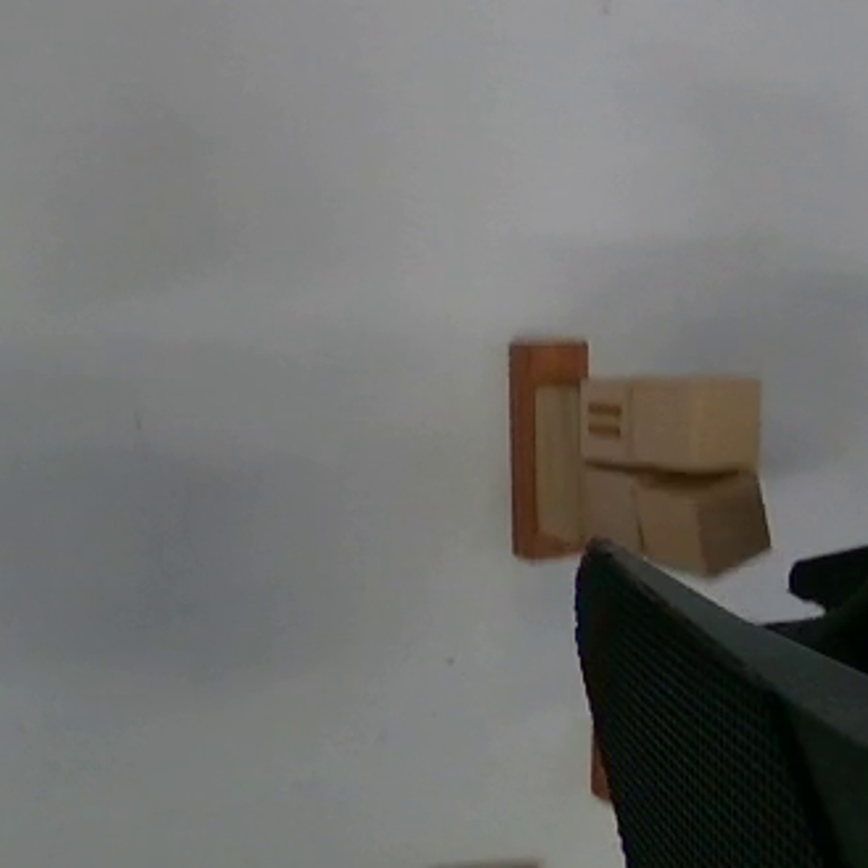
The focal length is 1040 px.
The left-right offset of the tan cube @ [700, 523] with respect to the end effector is 130 millimeters to the right.
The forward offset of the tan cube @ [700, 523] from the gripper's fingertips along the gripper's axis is 108 millimeters.
